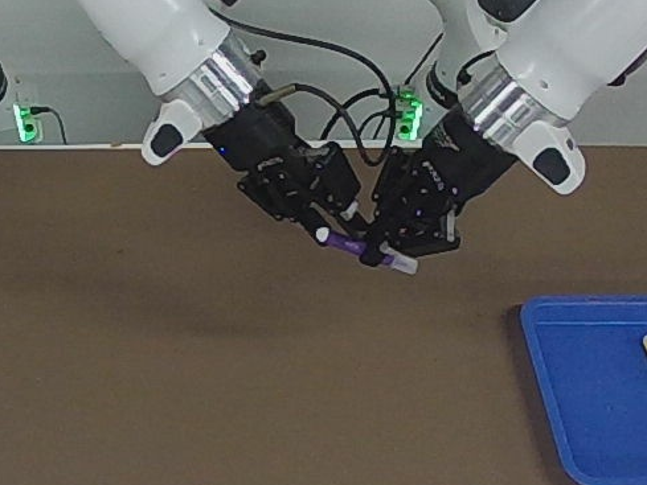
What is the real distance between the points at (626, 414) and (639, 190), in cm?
39.9
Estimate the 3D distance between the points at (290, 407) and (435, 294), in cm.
26.5
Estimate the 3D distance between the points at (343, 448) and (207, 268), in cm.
31.1
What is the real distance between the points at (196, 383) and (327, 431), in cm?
16.9
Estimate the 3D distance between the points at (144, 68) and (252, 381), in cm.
44.5
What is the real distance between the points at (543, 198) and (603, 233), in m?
0.096
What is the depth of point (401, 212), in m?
0.766
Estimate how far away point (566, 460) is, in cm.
92.8
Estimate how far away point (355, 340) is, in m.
1.046
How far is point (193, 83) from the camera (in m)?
0.686
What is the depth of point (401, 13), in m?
1.813
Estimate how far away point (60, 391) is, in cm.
99.3
